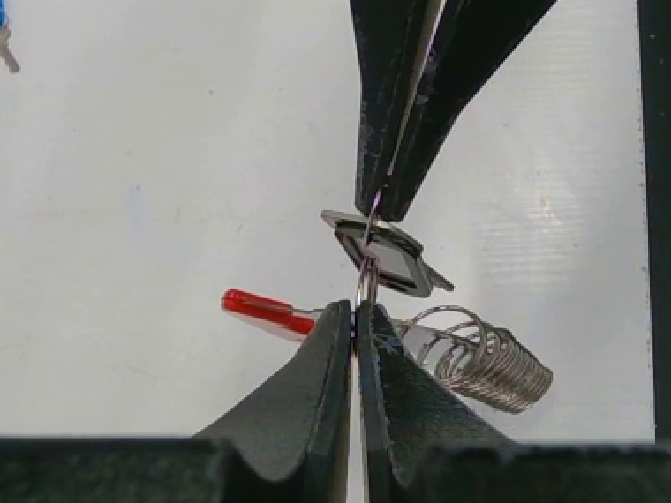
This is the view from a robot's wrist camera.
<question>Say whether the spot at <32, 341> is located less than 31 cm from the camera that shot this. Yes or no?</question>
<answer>no</answer>
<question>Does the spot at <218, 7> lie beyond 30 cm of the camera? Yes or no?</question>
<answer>yes</answer>
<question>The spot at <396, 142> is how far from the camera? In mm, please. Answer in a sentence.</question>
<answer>Relative to the camera, the spot at <396, 142> sits at a depth of 144 mm.</answer>
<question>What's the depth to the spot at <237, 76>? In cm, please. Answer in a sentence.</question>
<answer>The spot at <237, 76> has a depth from the camera of 44.4 cm.</answer>
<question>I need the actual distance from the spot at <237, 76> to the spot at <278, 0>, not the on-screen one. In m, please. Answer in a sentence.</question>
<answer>The 3D distance between the spot at <237, 76> and the spot at <278, 0> comes to 0.059 m.</answer>
